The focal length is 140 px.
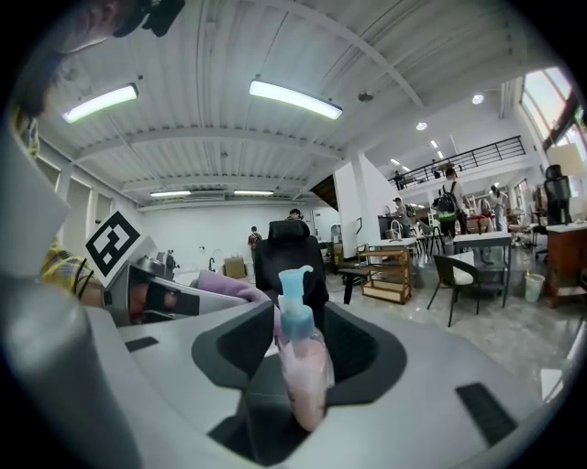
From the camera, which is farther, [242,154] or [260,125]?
[242,154]

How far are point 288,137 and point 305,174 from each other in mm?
1748

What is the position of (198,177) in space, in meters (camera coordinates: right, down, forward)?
(-2.613, -1.561, 3.087)

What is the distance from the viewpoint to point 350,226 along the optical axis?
3354 mm

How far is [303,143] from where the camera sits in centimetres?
246.4

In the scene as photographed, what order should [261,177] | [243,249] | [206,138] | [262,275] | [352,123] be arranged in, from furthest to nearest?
[243,249] > [261,177] > [352,123] > [206,138] > [262,275]

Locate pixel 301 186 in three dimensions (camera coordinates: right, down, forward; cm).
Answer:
(15.3, -161.0, 437.4)

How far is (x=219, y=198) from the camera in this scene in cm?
411.5

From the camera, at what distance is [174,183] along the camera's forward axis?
282.5 cm

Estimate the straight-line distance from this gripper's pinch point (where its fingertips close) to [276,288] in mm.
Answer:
867

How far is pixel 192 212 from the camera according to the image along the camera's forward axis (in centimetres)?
399.0

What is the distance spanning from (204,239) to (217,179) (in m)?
2.087

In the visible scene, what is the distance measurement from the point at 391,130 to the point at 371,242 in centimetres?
203.5

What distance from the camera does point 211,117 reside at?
152.7cm

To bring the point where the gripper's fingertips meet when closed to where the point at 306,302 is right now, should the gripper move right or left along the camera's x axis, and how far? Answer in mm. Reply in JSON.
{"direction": "right", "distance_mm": 84}

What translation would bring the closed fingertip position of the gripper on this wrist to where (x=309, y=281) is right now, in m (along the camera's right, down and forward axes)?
(0.106, 0.300, 0.921)

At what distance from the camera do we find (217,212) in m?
4.301

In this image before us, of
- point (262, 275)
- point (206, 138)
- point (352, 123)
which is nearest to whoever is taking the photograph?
point (262, 275)

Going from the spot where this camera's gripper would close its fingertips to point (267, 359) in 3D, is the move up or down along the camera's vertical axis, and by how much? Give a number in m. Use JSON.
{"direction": "down", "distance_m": 0.189}

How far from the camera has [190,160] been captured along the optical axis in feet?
7.880

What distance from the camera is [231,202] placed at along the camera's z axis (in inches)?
173.92

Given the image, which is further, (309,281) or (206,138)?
(206,138)

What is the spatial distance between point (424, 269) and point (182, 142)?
4.651 m

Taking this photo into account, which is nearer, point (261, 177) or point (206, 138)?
point (206, 138)

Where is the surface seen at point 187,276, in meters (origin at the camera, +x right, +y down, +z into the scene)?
(-1.768, 0.659, 1.863)

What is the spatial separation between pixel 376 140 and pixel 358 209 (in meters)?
1.739

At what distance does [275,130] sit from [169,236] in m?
4.614
